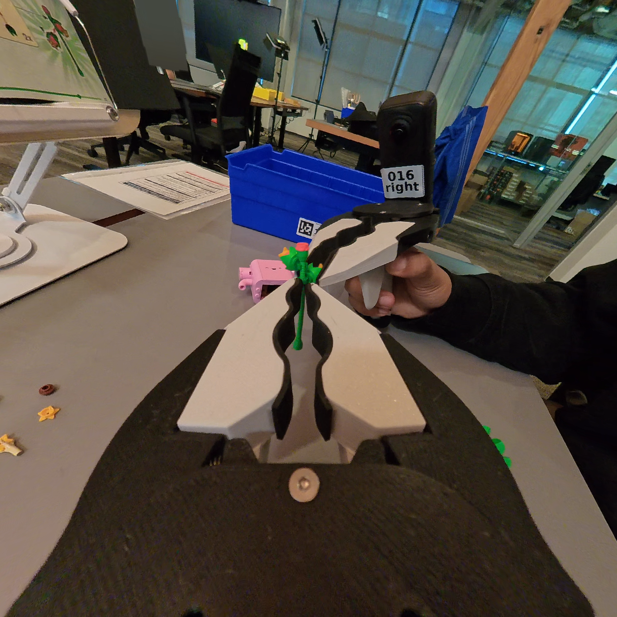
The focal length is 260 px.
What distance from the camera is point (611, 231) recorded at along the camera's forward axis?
7.070 feet

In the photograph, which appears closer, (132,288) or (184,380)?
(184,380)

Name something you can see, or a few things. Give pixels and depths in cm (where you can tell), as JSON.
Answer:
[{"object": "pink pig-like lego build", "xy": [267, 270], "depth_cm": 29.7}, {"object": "white booklet stand", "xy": [50, 240], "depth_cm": 29.5}, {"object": "blue bin", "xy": [293, 197], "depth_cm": 39.2}, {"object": "green stem", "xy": [299, 317]}]

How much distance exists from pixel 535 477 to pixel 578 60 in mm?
6820

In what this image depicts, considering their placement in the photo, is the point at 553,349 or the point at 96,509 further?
the point at 553,349

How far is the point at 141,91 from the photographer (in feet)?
0.96

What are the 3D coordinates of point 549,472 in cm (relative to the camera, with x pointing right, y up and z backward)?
(20.7, -14.1, -22.2)

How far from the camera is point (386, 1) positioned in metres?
4.66

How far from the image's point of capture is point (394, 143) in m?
0.22

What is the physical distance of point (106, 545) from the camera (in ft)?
0.14

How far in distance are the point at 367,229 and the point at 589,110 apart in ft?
21.75

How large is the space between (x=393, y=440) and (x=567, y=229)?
607.8 centimetres

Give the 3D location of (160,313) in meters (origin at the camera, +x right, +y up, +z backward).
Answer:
(-0.147, -0.005, -0.257)

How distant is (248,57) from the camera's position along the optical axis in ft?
5.59

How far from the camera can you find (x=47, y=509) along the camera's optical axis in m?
0.14

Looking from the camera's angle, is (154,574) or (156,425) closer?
(154,574)

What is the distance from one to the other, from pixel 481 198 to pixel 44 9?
6.10m

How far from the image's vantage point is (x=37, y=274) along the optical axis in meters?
0.25
